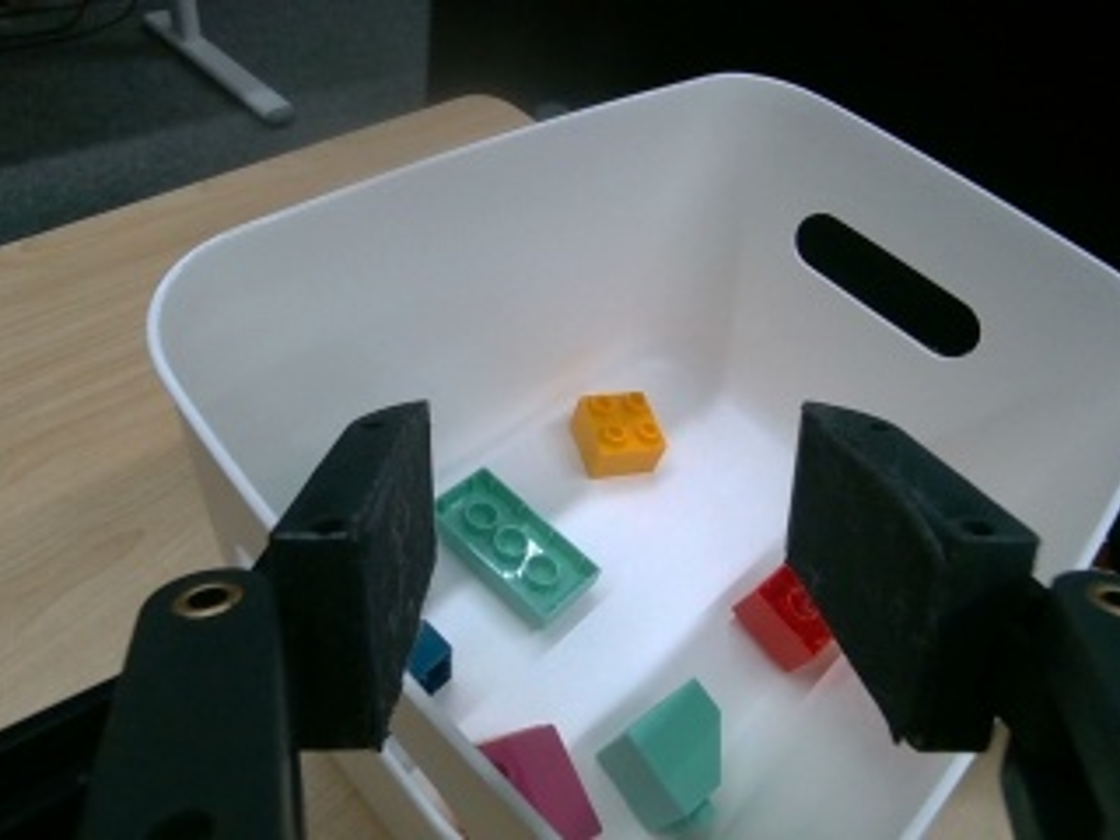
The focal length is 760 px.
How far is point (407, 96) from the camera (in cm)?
175.5
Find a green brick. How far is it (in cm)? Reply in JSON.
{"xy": [512, 547], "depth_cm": 29.1}
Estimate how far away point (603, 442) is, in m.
0.322
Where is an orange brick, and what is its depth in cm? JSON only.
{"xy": [621, 428], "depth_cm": 32.5}
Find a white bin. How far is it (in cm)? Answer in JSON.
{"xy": [498, 264], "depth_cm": 26.1}
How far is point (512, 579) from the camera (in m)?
0.283
